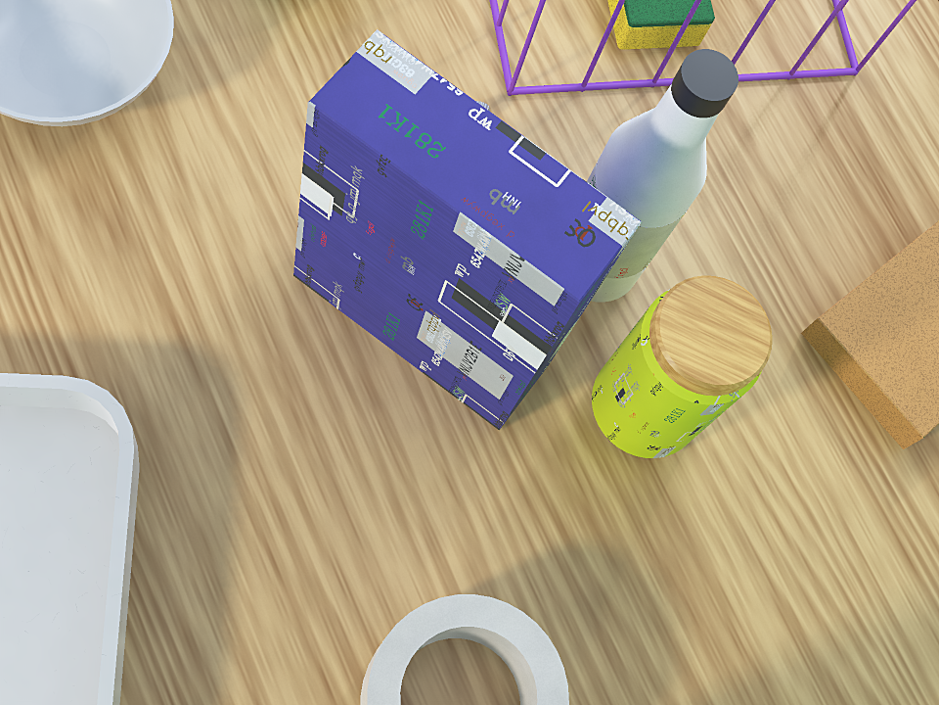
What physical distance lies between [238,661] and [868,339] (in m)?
0.445

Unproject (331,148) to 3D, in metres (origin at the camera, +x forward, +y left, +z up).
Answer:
(0.657, 0.070, 0.103)

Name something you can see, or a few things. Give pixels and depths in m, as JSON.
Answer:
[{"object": "jar", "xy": [682, 366], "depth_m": 0.703}, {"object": "box", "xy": [447, 228], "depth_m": 0.646}]

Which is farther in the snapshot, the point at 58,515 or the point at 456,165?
the point at 58,515

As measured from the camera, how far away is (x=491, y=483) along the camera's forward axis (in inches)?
31.78

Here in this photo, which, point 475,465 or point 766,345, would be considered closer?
point 766,345

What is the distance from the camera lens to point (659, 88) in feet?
3.036

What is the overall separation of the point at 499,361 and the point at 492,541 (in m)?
0.125

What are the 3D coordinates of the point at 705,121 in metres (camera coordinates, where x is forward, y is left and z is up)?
(0.673, -0.122, 0.119)

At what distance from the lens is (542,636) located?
732 millimetres

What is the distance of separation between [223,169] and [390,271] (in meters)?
0.182

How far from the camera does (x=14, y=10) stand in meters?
0.854

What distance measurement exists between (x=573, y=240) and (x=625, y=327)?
0.776ft

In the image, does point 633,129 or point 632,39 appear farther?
point 632,39

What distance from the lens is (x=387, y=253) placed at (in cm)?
71.4

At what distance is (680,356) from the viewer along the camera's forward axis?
70.4 cm

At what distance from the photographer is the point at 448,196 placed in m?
0.628

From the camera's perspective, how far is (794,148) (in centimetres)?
92.6
